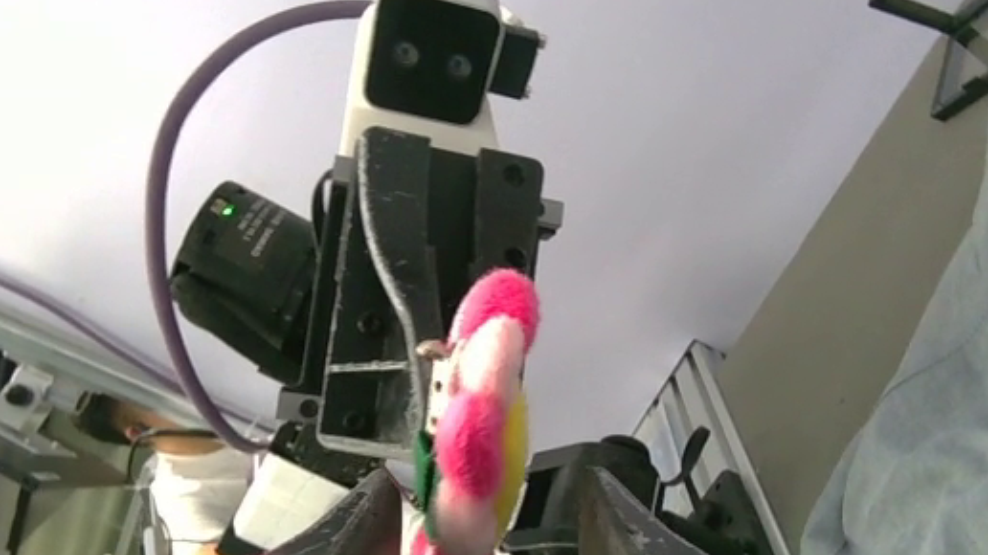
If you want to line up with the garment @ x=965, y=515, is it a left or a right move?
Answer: right
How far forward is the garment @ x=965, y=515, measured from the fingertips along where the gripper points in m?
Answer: 0.070
